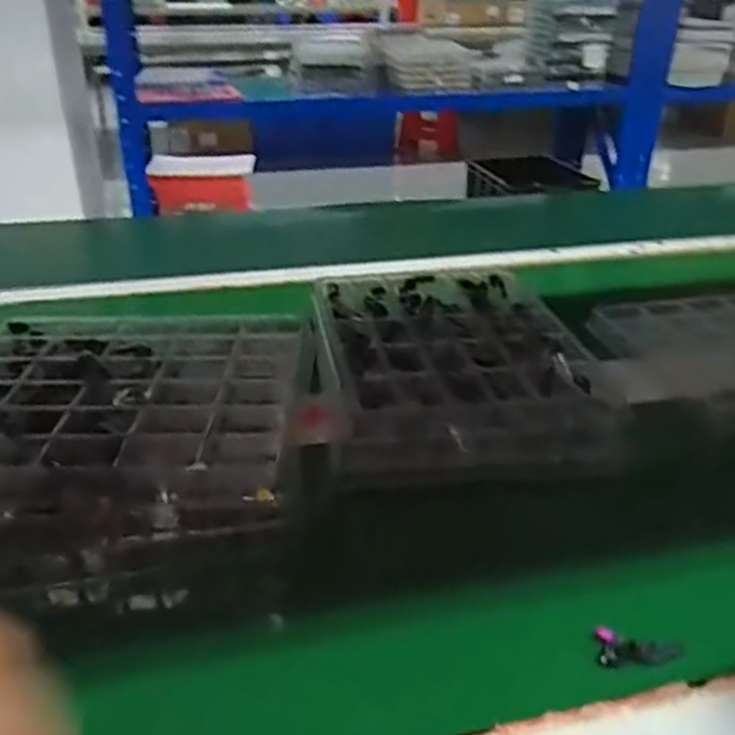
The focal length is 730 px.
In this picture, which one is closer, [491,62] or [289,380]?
[289,380]

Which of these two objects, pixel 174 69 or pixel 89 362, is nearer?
pixel 89 362

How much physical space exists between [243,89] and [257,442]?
2.466 metres

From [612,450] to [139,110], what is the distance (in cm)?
237.7

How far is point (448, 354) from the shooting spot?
675 millimetres

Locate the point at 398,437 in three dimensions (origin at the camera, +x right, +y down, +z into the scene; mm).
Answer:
(25, 57, 587)

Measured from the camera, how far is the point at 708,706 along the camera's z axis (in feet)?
1.386

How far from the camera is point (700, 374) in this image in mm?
795

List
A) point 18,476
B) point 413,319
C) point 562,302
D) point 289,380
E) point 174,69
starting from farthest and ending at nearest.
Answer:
1. point 174,69
2. point 562,302
3. point 413,319
4. point 289,380
5. point 18,476

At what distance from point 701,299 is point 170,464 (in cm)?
66.4

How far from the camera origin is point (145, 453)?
1.741 feet

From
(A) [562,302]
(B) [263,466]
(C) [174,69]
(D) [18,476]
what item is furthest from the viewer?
(C) [174,69]

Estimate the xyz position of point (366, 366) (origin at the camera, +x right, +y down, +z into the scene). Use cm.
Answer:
(-0.1, -0.1, 65.8)

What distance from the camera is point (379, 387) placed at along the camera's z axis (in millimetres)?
608

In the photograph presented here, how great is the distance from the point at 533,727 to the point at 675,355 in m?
0.516

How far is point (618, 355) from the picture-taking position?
81.2 cm

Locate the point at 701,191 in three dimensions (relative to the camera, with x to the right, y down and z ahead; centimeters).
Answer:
(90.7, -47.7, 197.4)

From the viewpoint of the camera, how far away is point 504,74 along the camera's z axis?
8.885 feet

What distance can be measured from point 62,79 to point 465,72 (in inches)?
56.20

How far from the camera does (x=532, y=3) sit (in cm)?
259.0

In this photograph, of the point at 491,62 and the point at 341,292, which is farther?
the point at 491,62

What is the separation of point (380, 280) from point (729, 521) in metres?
0.439

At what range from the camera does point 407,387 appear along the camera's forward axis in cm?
61.4
